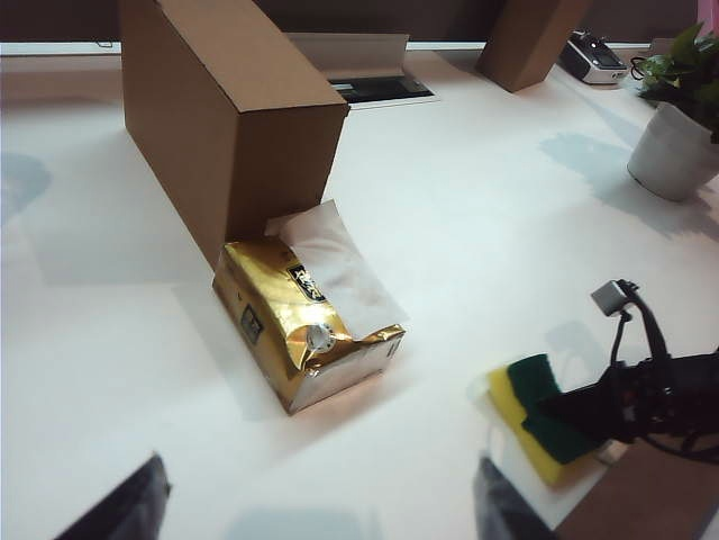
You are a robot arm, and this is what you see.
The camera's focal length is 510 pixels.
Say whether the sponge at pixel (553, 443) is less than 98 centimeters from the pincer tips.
yes
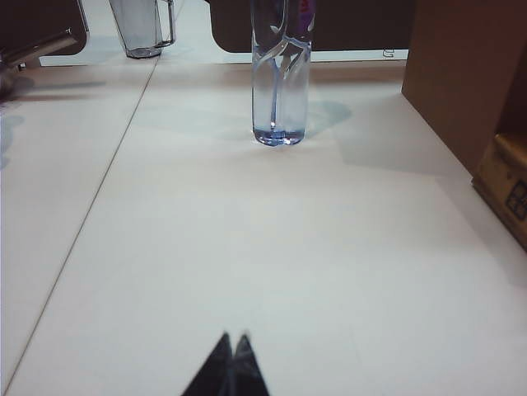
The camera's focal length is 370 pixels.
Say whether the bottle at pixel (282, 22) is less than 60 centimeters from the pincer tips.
yes
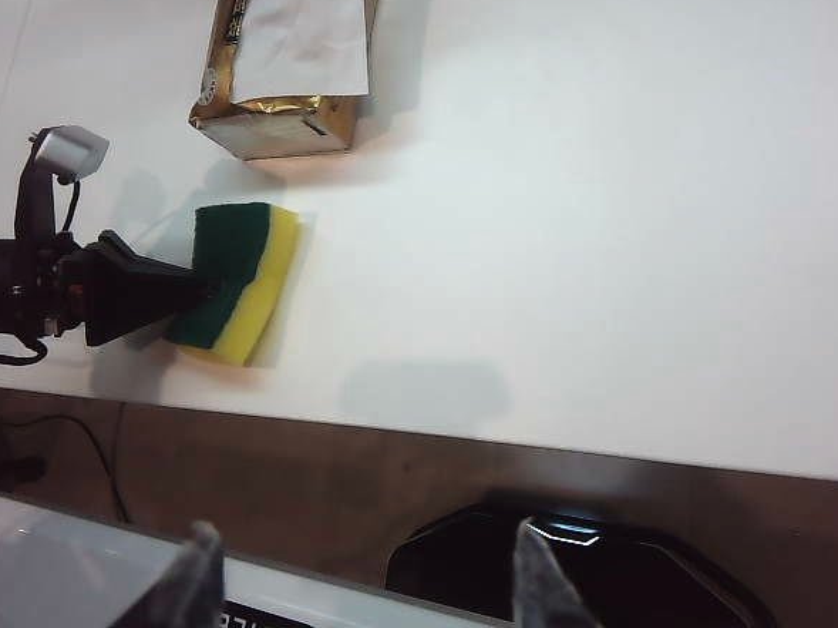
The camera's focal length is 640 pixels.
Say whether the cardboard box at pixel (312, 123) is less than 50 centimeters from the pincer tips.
yes
